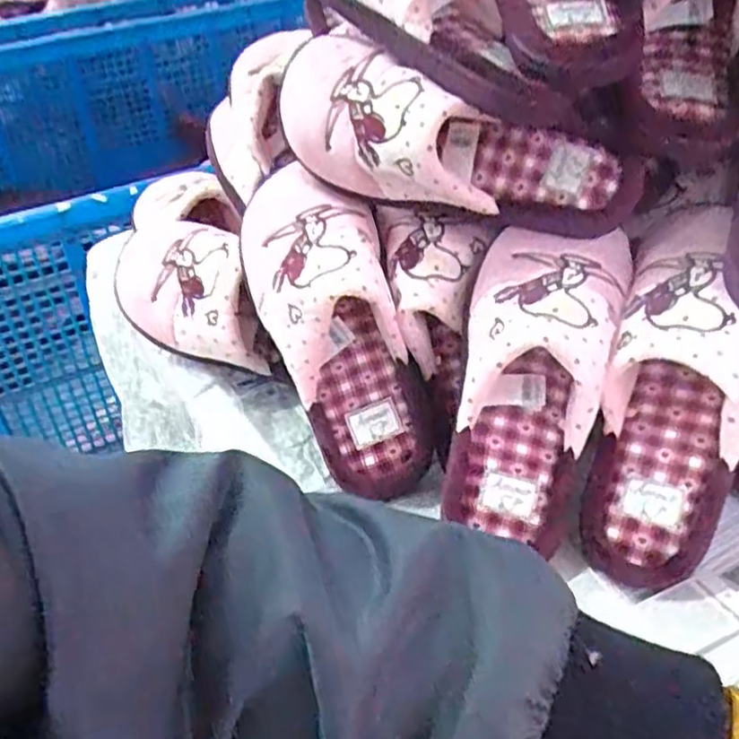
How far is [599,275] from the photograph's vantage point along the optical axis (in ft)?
1.470

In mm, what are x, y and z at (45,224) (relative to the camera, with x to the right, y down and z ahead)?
(-352, -157, 779)

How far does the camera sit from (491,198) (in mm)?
463

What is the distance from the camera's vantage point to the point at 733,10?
0.448 meters

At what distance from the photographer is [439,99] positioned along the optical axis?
418 mm

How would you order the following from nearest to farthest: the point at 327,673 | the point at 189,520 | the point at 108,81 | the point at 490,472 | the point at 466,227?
the point at 327,673 < the point at 189,520 < the point at 490,472 < the point at 466,227 < the point at 108,81

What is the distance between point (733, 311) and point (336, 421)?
25.5 centimetres

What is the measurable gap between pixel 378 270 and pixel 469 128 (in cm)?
10.7

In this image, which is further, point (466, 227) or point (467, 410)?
point (466, 227)

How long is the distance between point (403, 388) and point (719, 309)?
20.3cm

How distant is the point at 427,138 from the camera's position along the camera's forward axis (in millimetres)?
421

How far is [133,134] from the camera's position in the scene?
1.503m

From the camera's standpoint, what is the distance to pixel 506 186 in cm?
46.4

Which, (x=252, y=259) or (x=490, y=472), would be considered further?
(x=252, y=259)

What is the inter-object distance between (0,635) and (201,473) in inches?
3.48

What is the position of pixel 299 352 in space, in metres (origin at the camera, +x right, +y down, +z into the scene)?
(-0.047, -0.011, 0.479)

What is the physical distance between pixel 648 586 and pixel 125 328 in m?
0.482

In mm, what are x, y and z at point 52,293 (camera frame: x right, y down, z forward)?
(-375, -90, 848)

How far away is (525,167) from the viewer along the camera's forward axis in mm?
463

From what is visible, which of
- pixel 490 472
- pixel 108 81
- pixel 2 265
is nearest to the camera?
pixel 490 472

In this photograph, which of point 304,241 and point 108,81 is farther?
point 108,81

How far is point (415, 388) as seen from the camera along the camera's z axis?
500 millimetres

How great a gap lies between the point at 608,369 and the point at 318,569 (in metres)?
0.239
